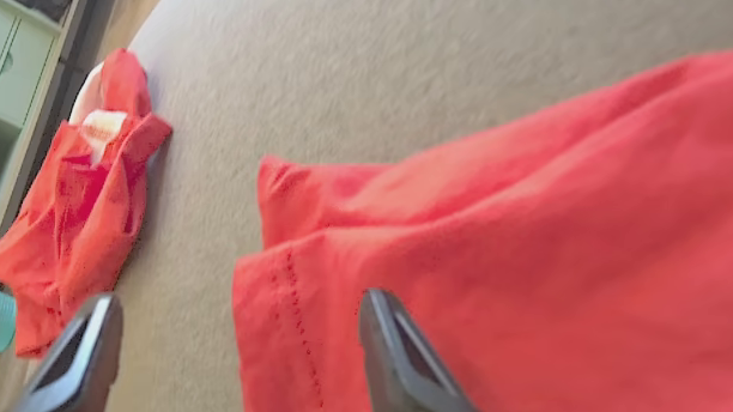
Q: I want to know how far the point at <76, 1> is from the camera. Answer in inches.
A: 90.1 in
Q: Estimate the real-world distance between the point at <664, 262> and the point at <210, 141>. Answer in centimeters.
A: 21.2 cm
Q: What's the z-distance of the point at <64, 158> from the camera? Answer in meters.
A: 0.322 m
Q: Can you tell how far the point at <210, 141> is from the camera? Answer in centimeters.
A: 27.7 cm
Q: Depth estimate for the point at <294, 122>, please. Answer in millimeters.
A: 228 mm
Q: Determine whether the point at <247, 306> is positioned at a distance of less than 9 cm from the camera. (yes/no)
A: no
